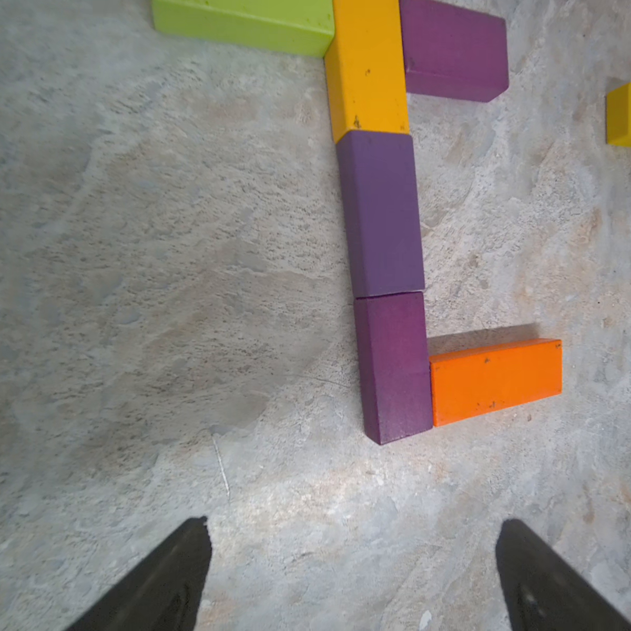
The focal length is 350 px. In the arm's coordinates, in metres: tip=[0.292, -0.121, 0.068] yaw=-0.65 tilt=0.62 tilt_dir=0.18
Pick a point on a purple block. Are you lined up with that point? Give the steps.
Purple block: pixel (389, 316)
Spot straight below the gripper: (298, 459)
Gap right in the image: about 0.034 m
Gap up in the image: about 0.055 m
Image right, in the arm's axes = (cos(yaw), sin(yaw)) = (cos(-0.65), sin(-0.65)) = (0.796, -0.605)
Image up, in the arm's axes = (-sin(yaw), cos(yaw)) = (0.605, 0.796)
Move = gap right * image right + gap up * image up = 0.034 * (0.796, -0.605) + 0.055 * (0.605, 0.796) = (0.060, 0.023) m
Target = tip + move = (0.292, -0.121) + (0.060, 0.023) = (0.352, -0.098) m
Length of the move = sqrt(0.060^2 + 0.023^2) = 0.064 m
Lined up (within 0.02 m)? 0.064 >= 0.02, so no
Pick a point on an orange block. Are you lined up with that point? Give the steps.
Orange block: pixel (484, 379)
Spot straight below the gripper: (298, 459)
Gap right in the image: about 0.086 m
Gap up in the image: about 0.027 m
Image right, in the arm's axes = (cos(yaw), sin(yaw)) = (cos(-0.65), sin(-0.65)) = (0.796, -0.605)
Image up, in the arm's axes = (-sin(yaw), cos(yaw)) = (0.605, 0.796)
Move = gap right * image right + gap up * image up = 0.086 * (0.796, -0.605) + 0.027 * (0.605, 0.796) = (0.085, -0.031) m
Target = tip + move = (0.292, -0.121) + (0.085, -0.031) = (0.377, -0.152) m
Length of the move = sqrt(0.085^2 + (-0.031)^2) = 0.090 m
Lined up (within 0.02 m)? 0.090 >= 0.02, so no
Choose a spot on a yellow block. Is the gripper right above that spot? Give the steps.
Yellow block: pixel (365, 64)
Spot straight below the gripper: (298, 459)
Gap right in the image: about 0.020 m
Gap up in the image: about 0.144 m
Image right, in the arm's axes = (cos(yaw), sin(yaw)) = (cos(-0.65), sin(-0.65)) = (0.796, -0.605)
Image up, in the arm's axes = (-sin(yaw), cos(yaw)) = (0.605, 0.796)
Move = gap right * image right + gap up * image up = 0.020 * (0.796, -0.605) + 0.144 * (0.605, 0.796) = (0.103, 0.103) m
Target = tip + move = (0.292, -0.121) + (0.103, 0.103) = (0.395, -0.018) m
Length of the move = sqrt(0.103^2 + 0.103^2) = 0.146 m
Lined up (within 0.02 m)? 0.146 >= 0.02, so no
